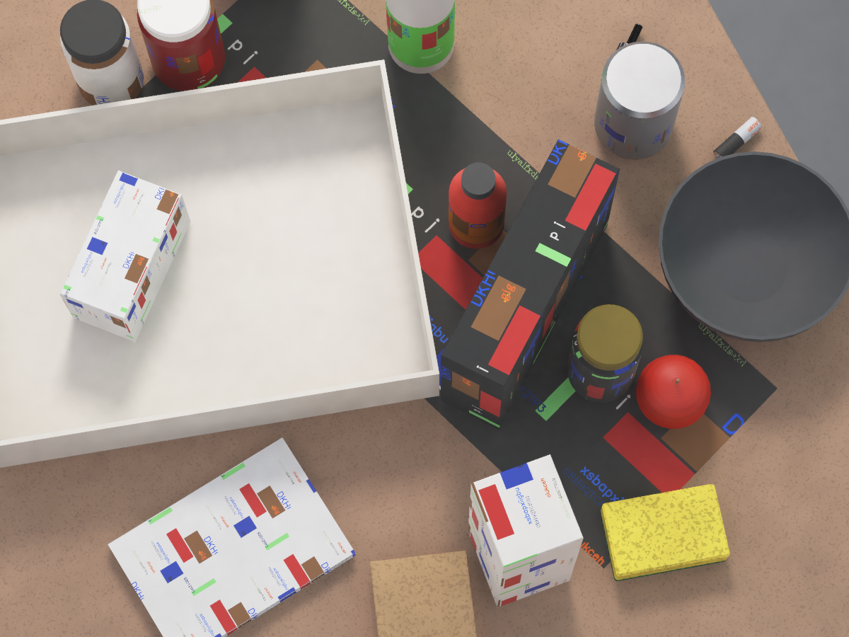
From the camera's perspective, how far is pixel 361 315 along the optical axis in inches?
78.46

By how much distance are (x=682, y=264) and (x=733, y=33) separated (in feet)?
3.087

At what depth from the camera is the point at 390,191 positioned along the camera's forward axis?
2027mm

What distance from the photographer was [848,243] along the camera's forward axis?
77.09 inches

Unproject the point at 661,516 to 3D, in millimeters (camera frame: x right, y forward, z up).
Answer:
(207, 1913, -173)

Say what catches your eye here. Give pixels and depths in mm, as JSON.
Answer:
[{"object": "battery", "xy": [738, 138], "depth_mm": 2028}, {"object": "bowl", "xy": [755, 246], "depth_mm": 2008}]

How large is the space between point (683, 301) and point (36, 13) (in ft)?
2.223

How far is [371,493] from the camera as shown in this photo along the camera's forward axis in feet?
6.394

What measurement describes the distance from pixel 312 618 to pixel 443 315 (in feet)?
0.984

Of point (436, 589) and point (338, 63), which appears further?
point (338, 63)

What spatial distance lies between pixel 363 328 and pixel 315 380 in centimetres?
6.4

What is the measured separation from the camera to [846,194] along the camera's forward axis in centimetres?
279.3

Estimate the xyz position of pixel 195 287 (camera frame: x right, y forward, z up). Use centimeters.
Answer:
(-21.0, 200.2, 2.9)

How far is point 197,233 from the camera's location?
2.016 m

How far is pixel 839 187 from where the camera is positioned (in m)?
2.796

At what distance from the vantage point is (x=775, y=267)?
2.002 meters
